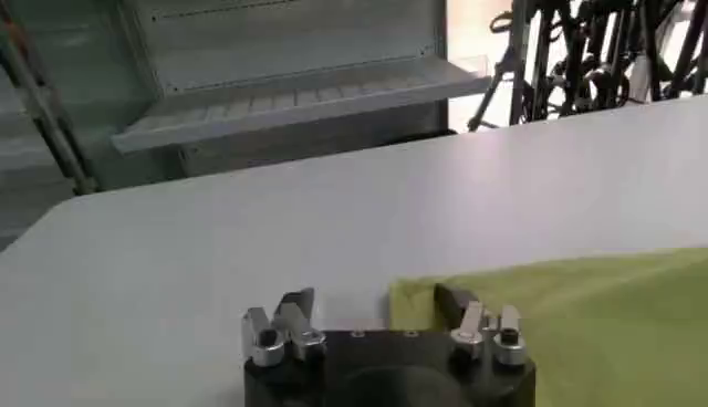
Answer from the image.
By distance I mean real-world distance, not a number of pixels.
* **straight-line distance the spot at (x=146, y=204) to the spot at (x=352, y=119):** 90.3cm.
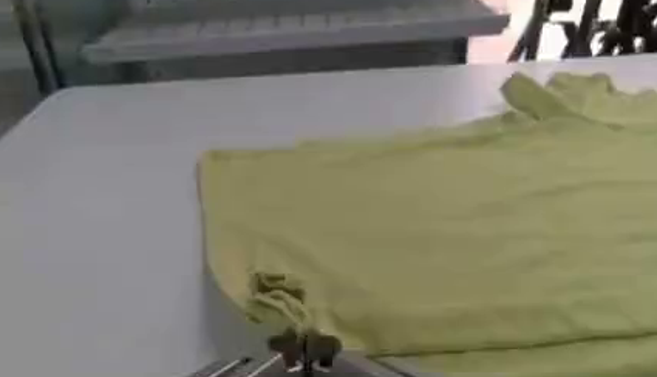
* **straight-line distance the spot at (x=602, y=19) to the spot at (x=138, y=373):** 127.4cm.
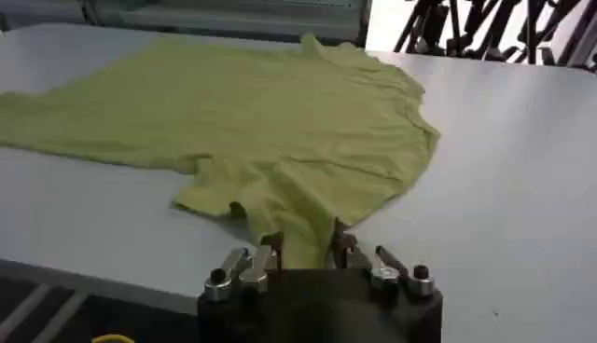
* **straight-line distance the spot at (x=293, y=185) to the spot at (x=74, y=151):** 23.5cm.
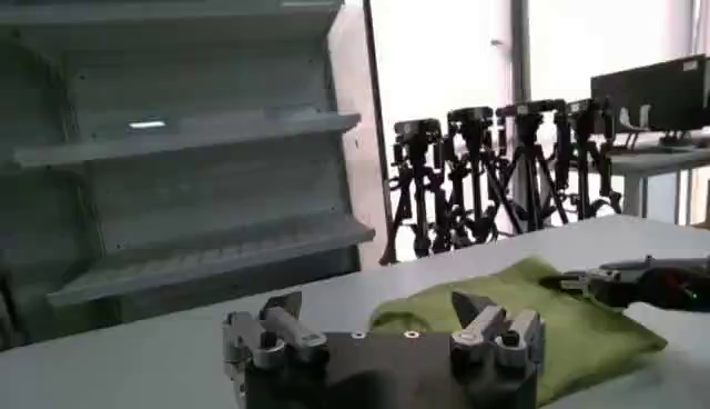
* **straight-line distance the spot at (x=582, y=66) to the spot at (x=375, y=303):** 214.1cm.
